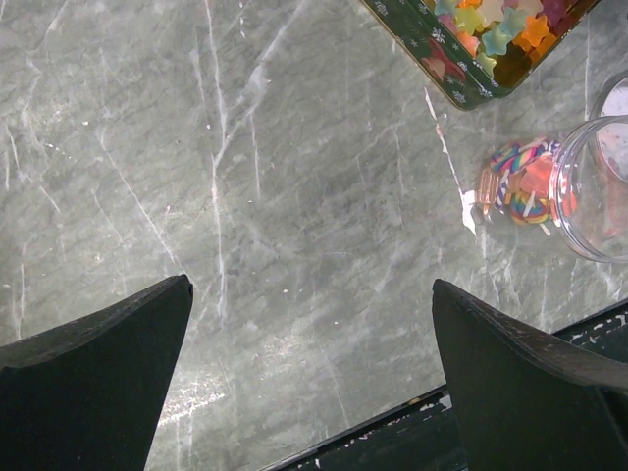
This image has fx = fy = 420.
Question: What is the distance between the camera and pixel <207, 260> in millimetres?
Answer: Estimated at 298 millimeters.

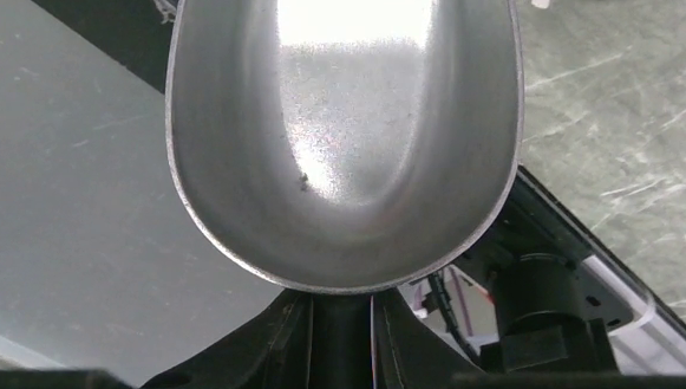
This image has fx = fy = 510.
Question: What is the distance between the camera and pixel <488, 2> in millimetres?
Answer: Estimated at 136 millimeters.

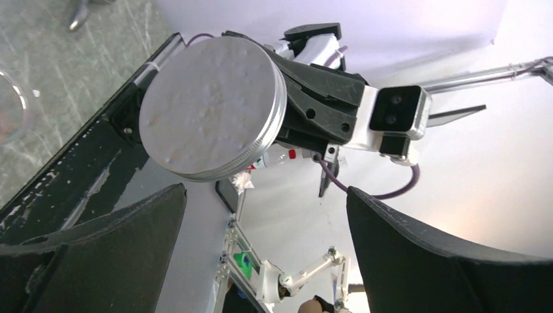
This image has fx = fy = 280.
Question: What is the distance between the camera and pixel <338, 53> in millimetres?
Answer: Estimated at 524 millimeters.

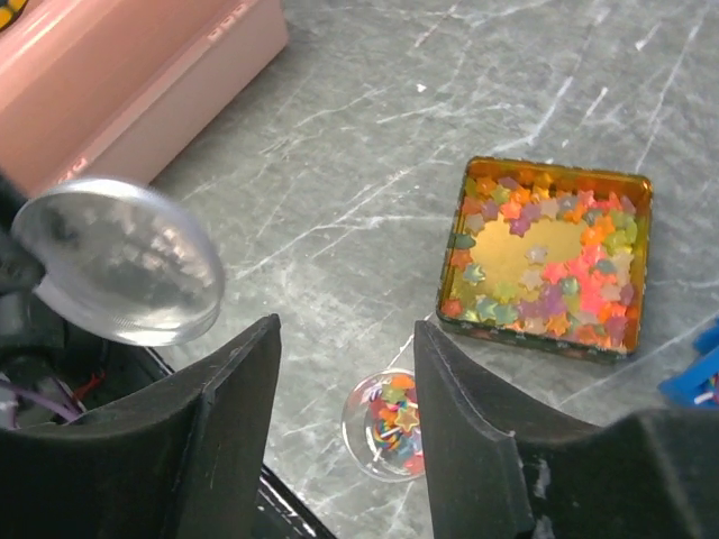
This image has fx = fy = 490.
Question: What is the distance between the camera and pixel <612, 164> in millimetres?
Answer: Estimated at 507 millimeters.

